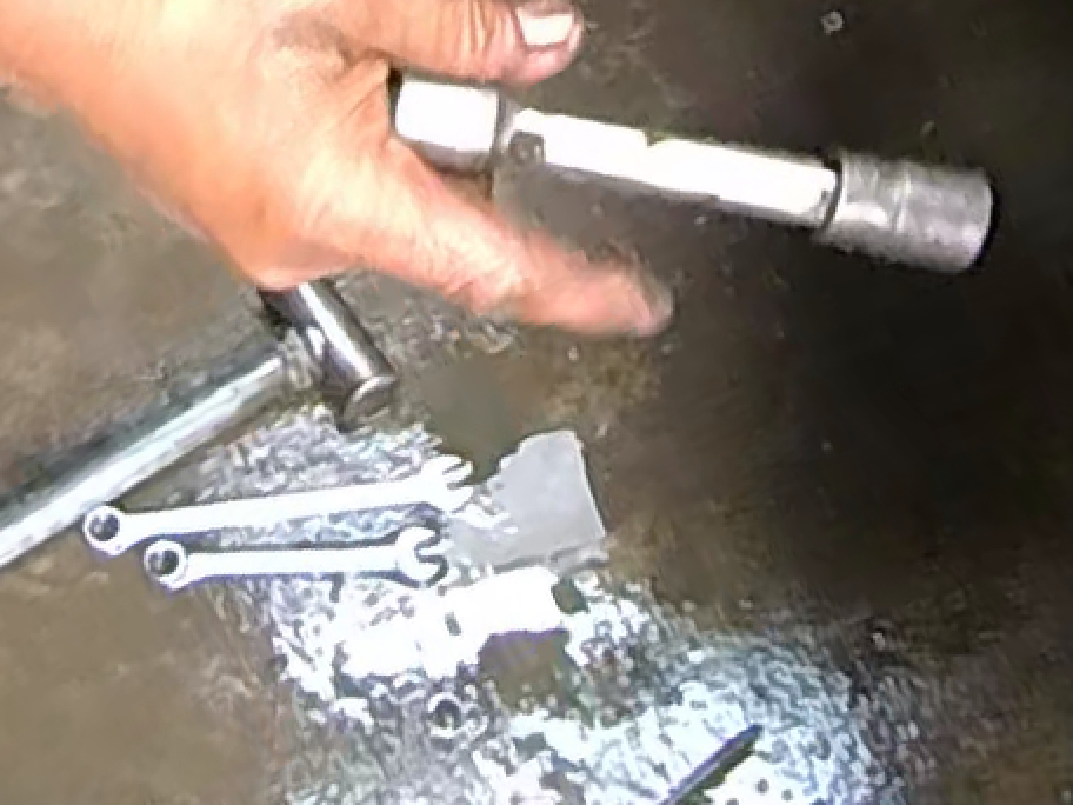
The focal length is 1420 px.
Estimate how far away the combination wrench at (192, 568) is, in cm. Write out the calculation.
Edge pixels: (145, 572), (446, 556)
Real size across the line of sight ≈ 15.3 cm
Size in the image = √((446 - 145)² + (572 - 556)²) = 301 px
Depth = focal length · real size / size in the image = 1420 · 15.3 / 301 = 72.2 cm
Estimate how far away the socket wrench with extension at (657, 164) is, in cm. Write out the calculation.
Edge pixels: (394, 126), (991, 225)
Real size across the line of sight ≈ 14.8 cm
Size in the image = √((991 - 394)² + (225 - 126)²) = 605 px
Depth = focal length · real size / size in the image = 1420 · 14.8 / 605 = 34.7 cm
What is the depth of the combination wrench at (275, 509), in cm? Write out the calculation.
Edge pixels: (84, 536), (454, 481)
Real size across the line of sight ≈ 19.3 cm
Size in the image = √((454 - 84)² + (536 - 481)²) = 374 px
Depth = focal length · real size / size in the image = 1420 · 19.3 / 374 = 73.3 cm
